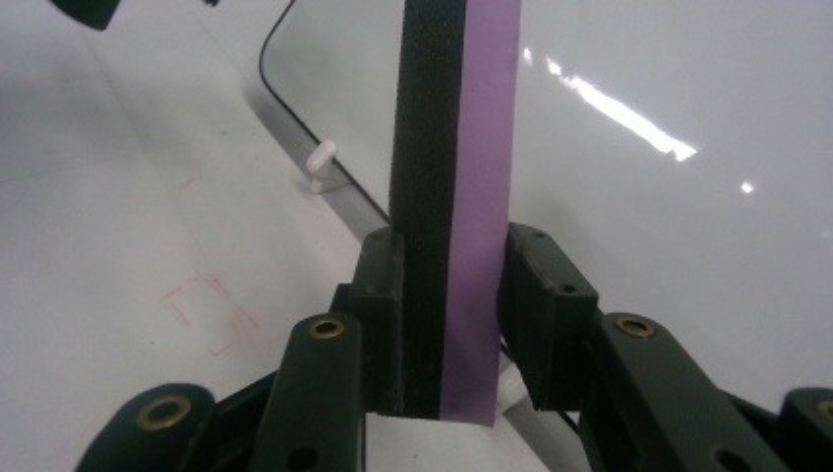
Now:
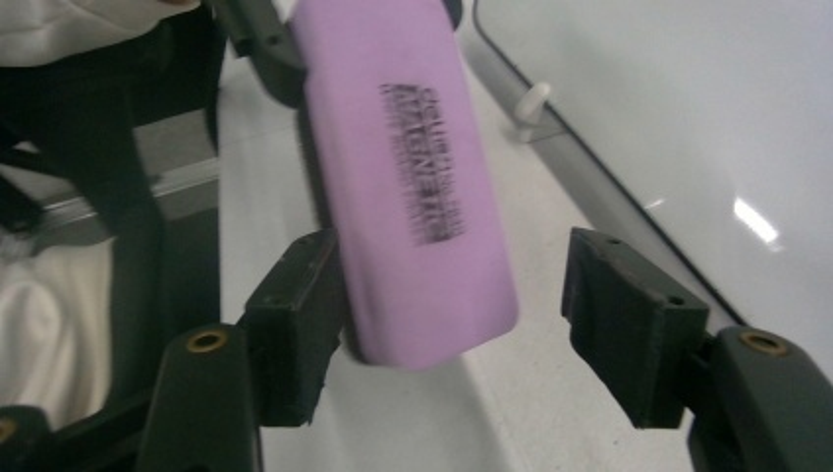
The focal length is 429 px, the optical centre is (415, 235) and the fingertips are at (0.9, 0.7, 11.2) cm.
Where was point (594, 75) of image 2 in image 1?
[372, 138]
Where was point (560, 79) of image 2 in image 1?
[344, 139]
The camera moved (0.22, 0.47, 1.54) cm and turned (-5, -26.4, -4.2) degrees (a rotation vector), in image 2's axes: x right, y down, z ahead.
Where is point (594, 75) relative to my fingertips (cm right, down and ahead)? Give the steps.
Match in image 1: (372, 138)
Lens distortion: small
Without the rotation = (372, 138) rotated by (5, 26.4, 4.2) degrees = (588, 94)
Shift in y = 94 − 75 = 19 px
Pixels from centre = 94 − 235 = -141 px
Depth = (focal length × move down − pixels from centre × move ahead) / shift = (429 × 0.47 − (-141) × 1.54) / 19 = (201.63 − (-217.14)) / 19 = 418.77 / 19 = 22.0 cm
Right of the camera = (x − centre x) × depth / focal length = (594 − 415) × 22.0 / 429 = 9.2 cm
Down from the camera = (y − centre y) × depth / focal length = (75 − 235) × 22.0 / 429 = -8.2 cm
From the fingertips = (right, down, depth) − fingertips = (9.2, -8.2, 22.0) − (0.9, 0.7, 11.2) = (8.3, -8.9, 10.8) cm
Would closing now pinch that exact spot? no
